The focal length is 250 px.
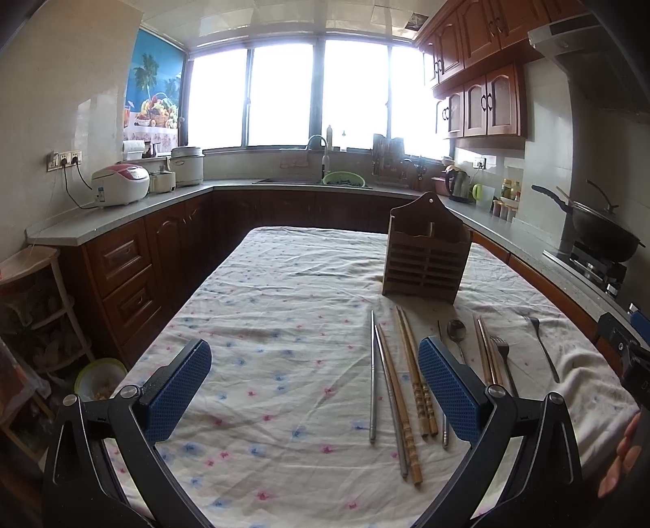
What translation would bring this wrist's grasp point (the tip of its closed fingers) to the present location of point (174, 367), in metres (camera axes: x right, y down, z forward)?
(-0.051, 0.003, -0.053)

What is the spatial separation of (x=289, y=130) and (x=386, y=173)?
98.2 cm

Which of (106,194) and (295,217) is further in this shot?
(295,217)

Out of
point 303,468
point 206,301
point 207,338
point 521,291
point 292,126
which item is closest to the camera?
point 303,468

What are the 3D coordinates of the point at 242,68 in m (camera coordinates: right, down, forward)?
(-0.678, -1.917, 1.796)

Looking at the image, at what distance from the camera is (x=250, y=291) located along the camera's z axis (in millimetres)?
426

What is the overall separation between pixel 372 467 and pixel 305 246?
0.541m

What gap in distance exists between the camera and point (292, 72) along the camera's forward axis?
71.92 inches

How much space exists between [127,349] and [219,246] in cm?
103.7

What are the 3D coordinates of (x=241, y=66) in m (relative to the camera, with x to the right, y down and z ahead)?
(-0.687, -1.941, 1.786)

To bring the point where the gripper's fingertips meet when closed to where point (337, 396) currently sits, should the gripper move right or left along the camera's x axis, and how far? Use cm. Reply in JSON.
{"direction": "right", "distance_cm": 2.6}

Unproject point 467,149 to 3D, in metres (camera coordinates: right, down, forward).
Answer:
(1.356, -1.027, 1.723)

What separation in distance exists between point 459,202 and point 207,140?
90.47 inches

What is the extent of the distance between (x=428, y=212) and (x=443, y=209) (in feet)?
0.101

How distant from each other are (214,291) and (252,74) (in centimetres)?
239.4

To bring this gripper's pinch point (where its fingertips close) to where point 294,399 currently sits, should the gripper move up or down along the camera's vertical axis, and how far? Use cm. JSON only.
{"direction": "down", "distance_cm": 10.1}

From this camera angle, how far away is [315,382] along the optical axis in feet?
0.830

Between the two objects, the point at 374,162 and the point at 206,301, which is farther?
the point at 374,162

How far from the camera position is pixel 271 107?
1.980m

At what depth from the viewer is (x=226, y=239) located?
1.704 m

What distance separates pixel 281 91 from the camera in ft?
6.270

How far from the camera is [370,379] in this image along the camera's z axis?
0.843 ft

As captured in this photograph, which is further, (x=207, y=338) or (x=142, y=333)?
(x=142, y=333)

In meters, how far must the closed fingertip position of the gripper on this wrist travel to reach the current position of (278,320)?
0.233

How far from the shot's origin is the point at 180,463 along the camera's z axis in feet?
0.472

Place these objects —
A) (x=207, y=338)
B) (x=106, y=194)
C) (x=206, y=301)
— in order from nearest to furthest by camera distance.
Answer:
(x=207, y=338) < (x=206, y=301) < (x=106, y=194)

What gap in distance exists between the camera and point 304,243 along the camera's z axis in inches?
25.99
